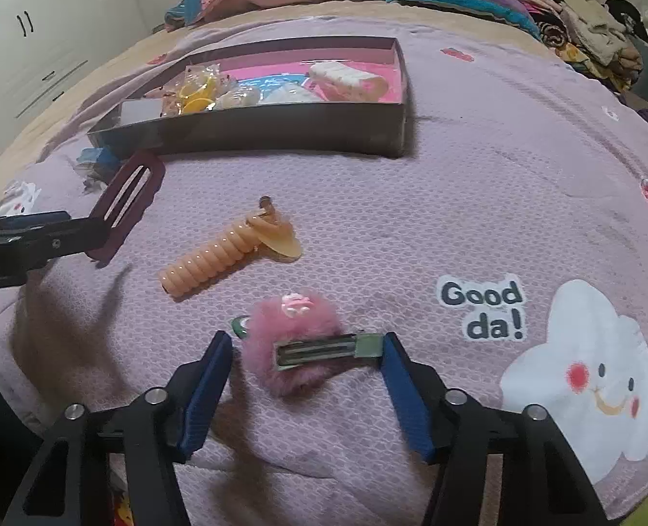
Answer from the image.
Tell me if the pink fluffy clip at pixel <296, 348> is nearer to the camera than 0.17m. Yes or no?
Answer: yes
Compute the depth of the spot at pixel <461, 329> in camera coordinates. [m]
Answer: Estimated at 0.122m.
What distance is the spot at pixel <293, 261> from the camera at? [m]
Answer: The camera is 0.151m from the spot at pixel <293, 261>.
